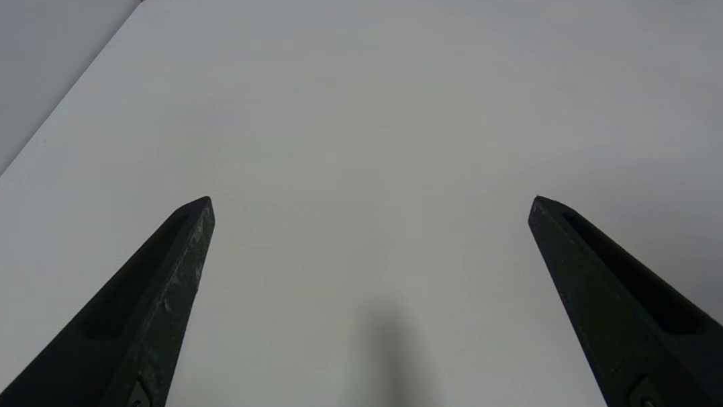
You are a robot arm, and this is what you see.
Input: Using depth, how far is the spot at pixel column 249, row 175 from the spot at pixel column 9, row 187 in centimeters? Return JSON.
Output: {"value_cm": 20.3}
Input: Range to the spot at pixel column 521, row 330 in centimeters? Return JSON.
Output: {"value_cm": 22.5}
Input: Camera distance of the spot at pixel column 155, row 183 in centimeters? Return JSON.
Output: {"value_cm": 32.3}
Input: how far away is the spot at pixel column 110, row 303 from the camera in this shot
(in centimeters) Return JSON.
Output: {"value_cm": 7.8}
Input: How far does the camera sit from the spot at pixel column 9, row 187 in centimeters? Return JSON.
Output: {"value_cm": 33.3}
Input: Find the real distance, not the image one, between the spot at pixel column 521, row 330 and the spot at pixel column 654, row 35. (in centimeters) Return JSON.
Output: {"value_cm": 34.4}
